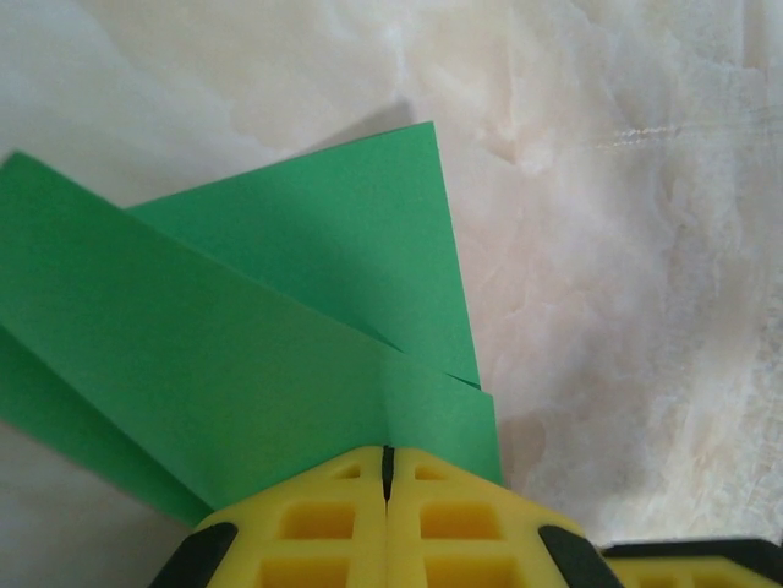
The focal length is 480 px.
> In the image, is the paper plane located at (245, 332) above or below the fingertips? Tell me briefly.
The paper plane located at (245, 332) appears above the fingertips in the image.
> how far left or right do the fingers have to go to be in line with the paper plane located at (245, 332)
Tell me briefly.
Estimate: 0.021 m to the left.
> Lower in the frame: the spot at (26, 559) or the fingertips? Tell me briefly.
The spot at (26, 559) is lower in the frame.
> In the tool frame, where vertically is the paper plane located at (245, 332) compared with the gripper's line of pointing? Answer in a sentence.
Offset is 0.036 m up.
